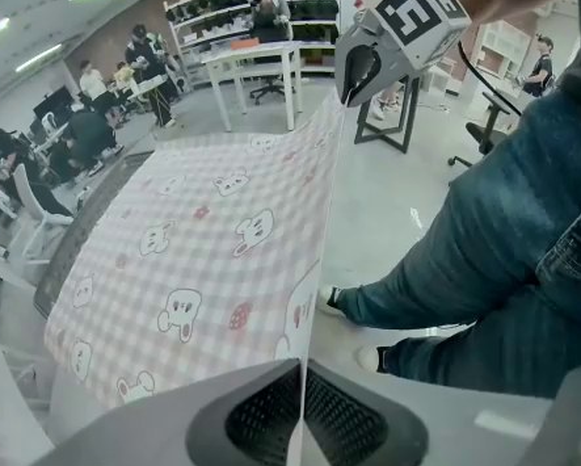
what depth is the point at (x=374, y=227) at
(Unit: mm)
approx. 1149 mm
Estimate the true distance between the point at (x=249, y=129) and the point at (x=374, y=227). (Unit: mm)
approx. 1682 mm
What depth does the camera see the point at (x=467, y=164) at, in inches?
approx. 53.3 in
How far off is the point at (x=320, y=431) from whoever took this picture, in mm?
approx. 73 mm
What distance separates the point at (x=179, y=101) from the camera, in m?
approx. 3.311 m
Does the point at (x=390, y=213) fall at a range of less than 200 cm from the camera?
yes
